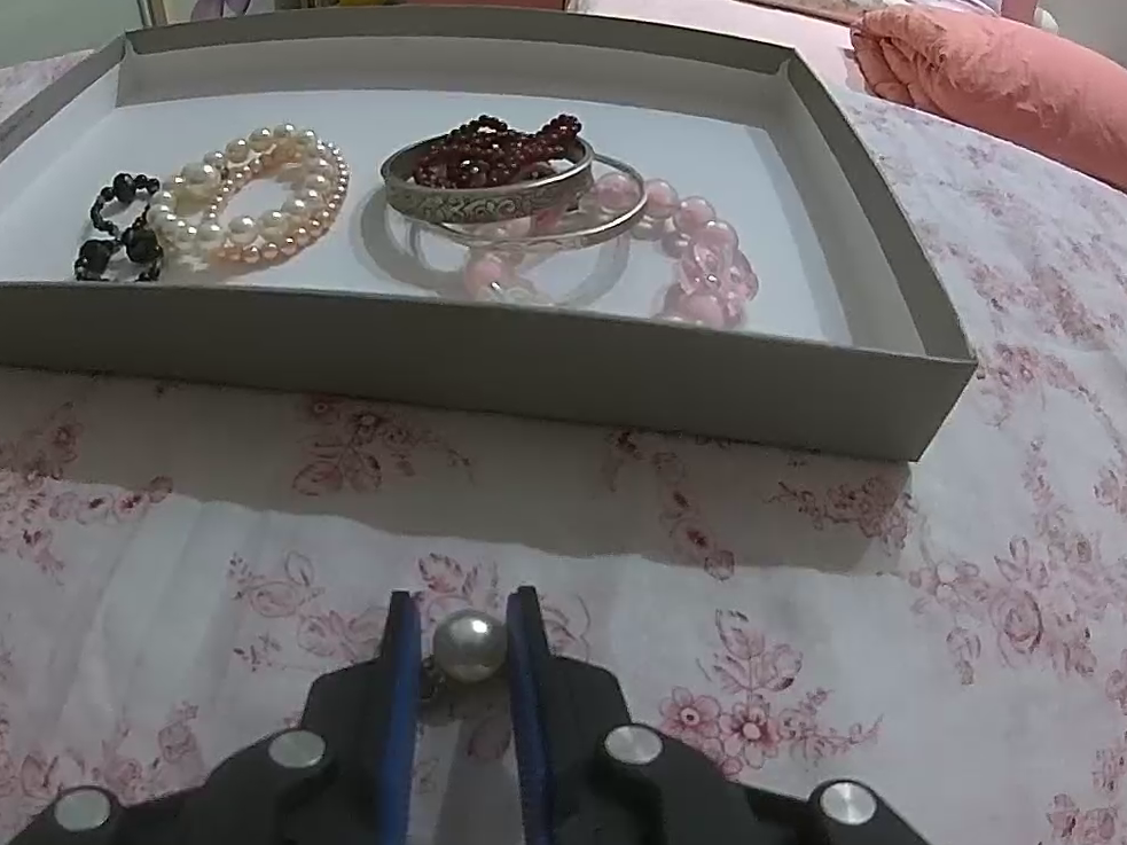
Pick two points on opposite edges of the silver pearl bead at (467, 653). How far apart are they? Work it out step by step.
Physical span ≈ 1.4 cm
Endpoints: (462, 688), (474, 610)
Apparent span = sqrt((474 - 462)^2 + (688 - 610)^2) = 79 px
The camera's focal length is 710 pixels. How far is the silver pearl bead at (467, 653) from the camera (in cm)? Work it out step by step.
Depth = focal length * physical span / apparent span = 710 * 1.4 / 79 = 12.6 cm
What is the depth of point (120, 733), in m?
0.12
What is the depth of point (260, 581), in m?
0.14
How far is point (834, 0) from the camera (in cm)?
127.7
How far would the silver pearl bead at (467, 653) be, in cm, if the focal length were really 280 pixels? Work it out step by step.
Depth = focal length * physical span / apparent span = 280 * 1.4 / 79 = 5.0 cm
